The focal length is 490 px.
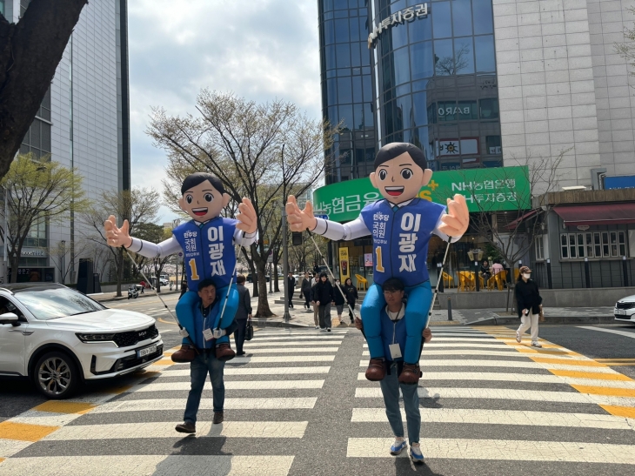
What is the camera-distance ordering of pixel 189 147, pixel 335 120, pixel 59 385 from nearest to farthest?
1. pixel 59 385
2. pixel 189 147
3. pixel 335 120

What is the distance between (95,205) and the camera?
55625 millimetres

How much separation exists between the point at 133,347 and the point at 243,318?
3.08m

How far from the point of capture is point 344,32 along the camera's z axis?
46.2 metres

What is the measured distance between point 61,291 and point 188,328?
4543 millimetres

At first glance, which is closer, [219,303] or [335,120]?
[219,303]

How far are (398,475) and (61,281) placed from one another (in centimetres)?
5292

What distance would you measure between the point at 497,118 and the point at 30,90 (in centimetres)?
2537

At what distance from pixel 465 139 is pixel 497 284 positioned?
8416 mm

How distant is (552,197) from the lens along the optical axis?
2041cm

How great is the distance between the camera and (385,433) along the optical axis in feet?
16.4

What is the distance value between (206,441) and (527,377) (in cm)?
492

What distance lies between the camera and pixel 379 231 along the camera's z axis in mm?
4688

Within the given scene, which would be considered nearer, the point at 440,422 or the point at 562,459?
the point at 562,459

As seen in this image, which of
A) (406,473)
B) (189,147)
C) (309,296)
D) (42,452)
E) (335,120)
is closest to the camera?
(406,473)

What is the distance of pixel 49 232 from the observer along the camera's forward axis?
47656mm

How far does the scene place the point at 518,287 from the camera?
10.7m

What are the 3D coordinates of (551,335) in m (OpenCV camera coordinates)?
(5.80, 2.42, 12.16)

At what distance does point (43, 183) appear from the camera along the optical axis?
92.0 feet

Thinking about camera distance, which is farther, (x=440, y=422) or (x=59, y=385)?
(x=59, y=385)

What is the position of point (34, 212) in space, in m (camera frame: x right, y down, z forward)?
(-15.59, -1.39, 26.97)

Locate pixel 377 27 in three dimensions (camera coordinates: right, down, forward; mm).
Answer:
(3592, -12691, 29531)

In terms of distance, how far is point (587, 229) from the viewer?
2055 centimetres
